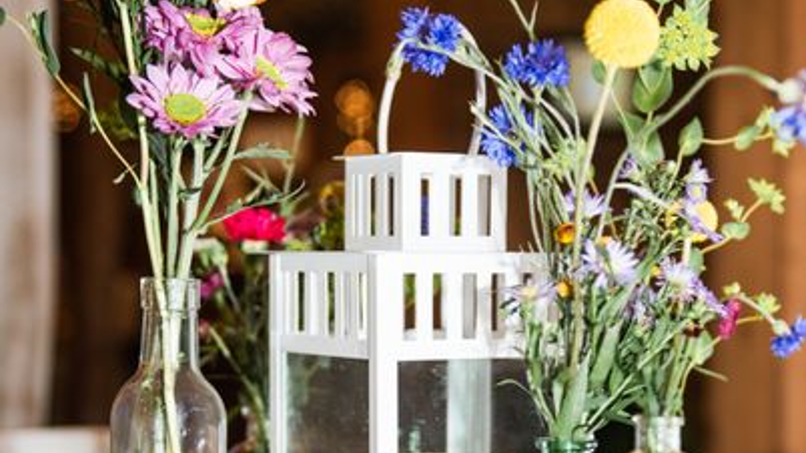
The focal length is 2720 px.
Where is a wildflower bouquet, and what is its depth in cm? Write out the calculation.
Position in the image: (650, 193)
Endpoints: (594, 9), (662, 409)
Span in pixels = √((662 − 594)² + (409 − 9)²) = 406 px
Physical span ≈ 20.1 cm
Depth = focal length × physical span / span in pixels = 2720 × 20.1 / 406 = 134.7 cm
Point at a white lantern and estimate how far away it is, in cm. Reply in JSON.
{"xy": [393, 429], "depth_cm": 139.6}
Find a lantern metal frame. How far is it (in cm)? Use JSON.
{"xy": [383, 333], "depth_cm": 139.2}
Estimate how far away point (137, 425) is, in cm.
137.3
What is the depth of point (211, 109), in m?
1.339
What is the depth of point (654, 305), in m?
1.361
